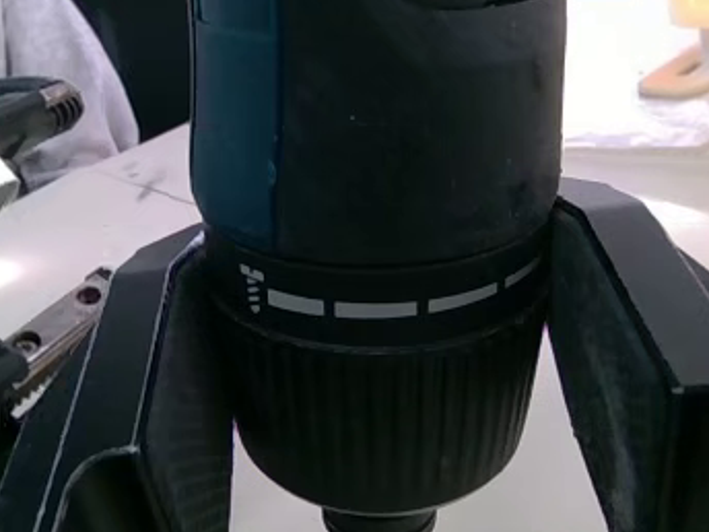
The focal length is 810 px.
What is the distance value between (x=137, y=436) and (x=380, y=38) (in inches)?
1.47

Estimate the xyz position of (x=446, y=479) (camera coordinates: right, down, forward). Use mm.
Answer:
(10, 23, 91)

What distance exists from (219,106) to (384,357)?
2.9 centimetres

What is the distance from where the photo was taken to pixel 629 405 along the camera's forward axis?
0.069m

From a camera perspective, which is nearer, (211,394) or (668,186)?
(211,394)

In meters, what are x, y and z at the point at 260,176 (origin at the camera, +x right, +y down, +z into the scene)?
(-0.009, -0.008, 0.074)

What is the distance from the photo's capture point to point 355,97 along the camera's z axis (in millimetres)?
68

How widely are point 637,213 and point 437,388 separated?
2.6 cm

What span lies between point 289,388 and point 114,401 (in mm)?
23

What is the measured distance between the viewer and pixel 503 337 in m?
0.084

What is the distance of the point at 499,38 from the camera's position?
0.227 feet

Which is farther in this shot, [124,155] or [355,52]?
[124,155]

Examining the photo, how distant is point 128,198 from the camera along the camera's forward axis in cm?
53.5

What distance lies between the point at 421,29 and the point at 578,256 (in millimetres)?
28

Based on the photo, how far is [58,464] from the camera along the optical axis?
62 mm

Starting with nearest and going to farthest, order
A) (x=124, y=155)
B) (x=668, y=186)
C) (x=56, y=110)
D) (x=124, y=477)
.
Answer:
(x=124, y=477)
(x=56, y=110)
(x=668, y=186)
(x=124, y=155)

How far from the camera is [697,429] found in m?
0.064

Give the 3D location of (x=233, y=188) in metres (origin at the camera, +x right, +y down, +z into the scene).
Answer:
(-0.012, -0.007, 0.076)

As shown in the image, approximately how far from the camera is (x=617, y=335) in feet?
0.232

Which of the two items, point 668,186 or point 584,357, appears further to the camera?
point 668,186

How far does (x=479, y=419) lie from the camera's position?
88 millimetres

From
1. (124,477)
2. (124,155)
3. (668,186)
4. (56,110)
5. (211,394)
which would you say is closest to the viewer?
(124,477)
